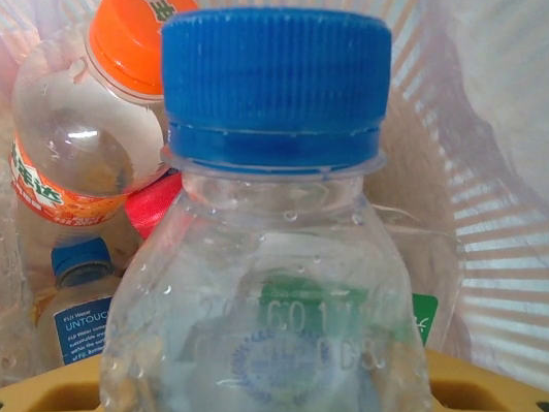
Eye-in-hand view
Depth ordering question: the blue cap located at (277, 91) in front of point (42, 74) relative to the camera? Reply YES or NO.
YES.

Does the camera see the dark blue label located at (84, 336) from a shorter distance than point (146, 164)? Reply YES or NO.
NO.

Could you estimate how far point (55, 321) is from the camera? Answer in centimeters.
17.4

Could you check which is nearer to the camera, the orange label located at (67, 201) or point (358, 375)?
point (358, 375)

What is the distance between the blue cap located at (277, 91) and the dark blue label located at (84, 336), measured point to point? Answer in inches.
6.2

